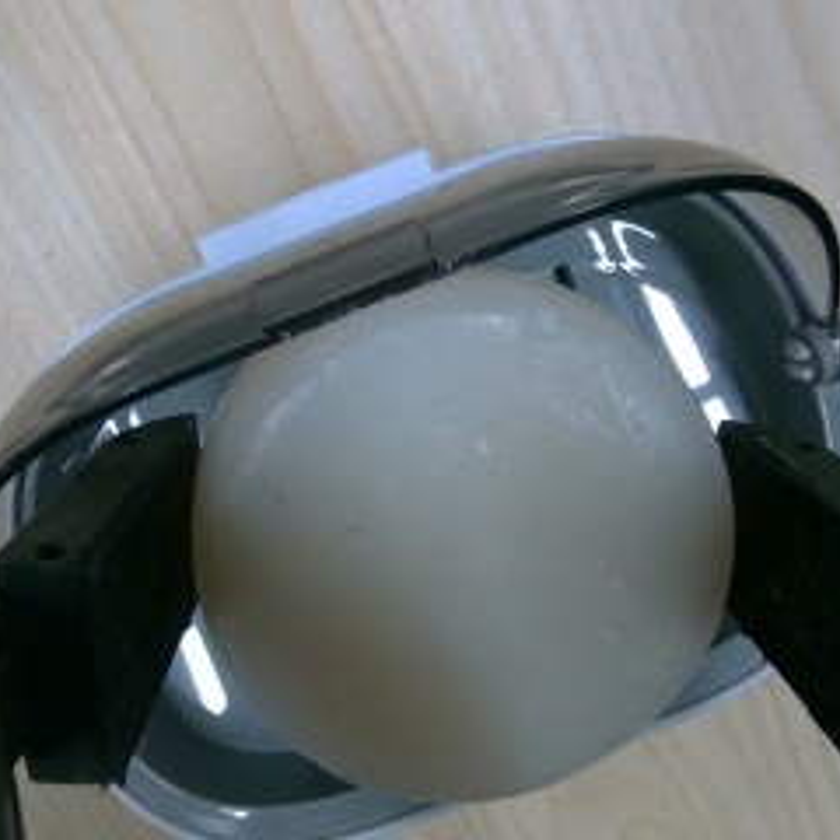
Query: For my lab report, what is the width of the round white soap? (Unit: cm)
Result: 5.7 centimeters
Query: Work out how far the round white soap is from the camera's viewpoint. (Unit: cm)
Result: 7.6 centimeters
